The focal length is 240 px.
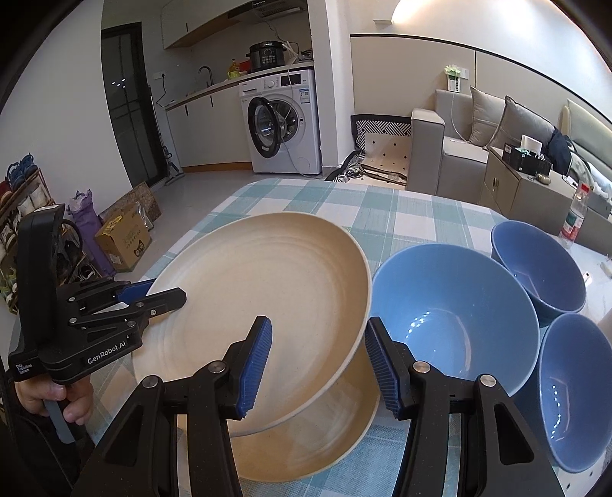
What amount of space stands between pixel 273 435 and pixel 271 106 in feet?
5.151

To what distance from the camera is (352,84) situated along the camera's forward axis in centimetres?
152.7

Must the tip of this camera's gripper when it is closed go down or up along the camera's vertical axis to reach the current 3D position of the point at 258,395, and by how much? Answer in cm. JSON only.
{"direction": "down", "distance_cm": 4.6}

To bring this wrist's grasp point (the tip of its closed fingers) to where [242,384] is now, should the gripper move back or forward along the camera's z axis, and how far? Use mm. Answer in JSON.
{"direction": "back", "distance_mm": 57}

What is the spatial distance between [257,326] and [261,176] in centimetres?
193.1

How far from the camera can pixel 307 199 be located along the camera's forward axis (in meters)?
0.494

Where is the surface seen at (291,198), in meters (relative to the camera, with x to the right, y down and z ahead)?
(-0.057, -0.145, 0.504)

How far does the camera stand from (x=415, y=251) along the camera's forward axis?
0.220 metres

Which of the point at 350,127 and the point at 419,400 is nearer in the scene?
the point at 419,400

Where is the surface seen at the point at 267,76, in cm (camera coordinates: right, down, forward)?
(-35.0, -133.5, 124.5)

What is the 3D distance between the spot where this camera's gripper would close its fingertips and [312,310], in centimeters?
3.4

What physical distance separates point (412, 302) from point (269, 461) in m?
0.210

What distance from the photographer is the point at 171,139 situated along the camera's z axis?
201.3 cm

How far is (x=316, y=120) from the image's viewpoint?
142.8cm

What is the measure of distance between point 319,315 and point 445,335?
157 mm

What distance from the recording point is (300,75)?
119.0 centimetres

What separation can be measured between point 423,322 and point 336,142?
5.209 feet

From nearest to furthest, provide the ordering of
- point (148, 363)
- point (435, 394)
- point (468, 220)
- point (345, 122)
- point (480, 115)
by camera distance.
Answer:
point (435, 394)
point (148, 363)
point (468, 220)
point (480, 115)
point (345, 122)

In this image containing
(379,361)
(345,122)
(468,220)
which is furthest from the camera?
(345,122)

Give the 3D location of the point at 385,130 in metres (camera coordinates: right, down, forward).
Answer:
(0.594, -1.154, 1.734)

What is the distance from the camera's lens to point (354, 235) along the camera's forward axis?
0.383 metres

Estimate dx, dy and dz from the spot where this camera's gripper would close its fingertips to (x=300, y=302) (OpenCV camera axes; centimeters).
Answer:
(-1.4, -0.8, 4.2)

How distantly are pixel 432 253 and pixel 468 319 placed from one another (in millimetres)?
87

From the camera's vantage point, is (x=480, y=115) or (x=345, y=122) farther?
(x=345, y=122)

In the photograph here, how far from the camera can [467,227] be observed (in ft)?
1.249

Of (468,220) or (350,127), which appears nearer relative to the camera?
(468,220)

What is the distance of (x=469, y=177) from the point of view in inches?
41.85
